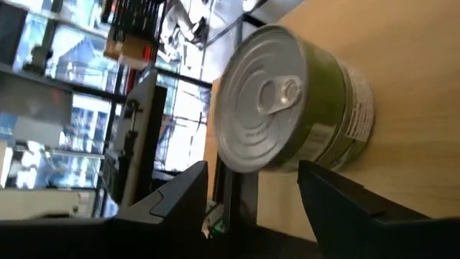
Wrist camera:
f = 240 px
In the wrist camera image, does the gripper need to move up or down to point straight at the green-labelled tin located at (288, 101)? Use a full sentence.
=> In my own camera frame, to point at the green-labelled tin located at (288, 101) I have to go up.
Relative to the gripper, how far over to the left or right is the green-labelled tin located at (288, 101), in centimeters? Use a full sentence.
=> I need to move sideways to line up with the green-labelled tin located at (288, 101), and the move is 1.8 cm right.
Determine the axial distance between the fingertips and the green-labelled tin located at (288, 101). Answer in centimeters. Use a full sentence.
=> Only counting the approach direction, the green-labelled tin located at (288, 101) is forward of the fingertip plane by 2.1 cm.
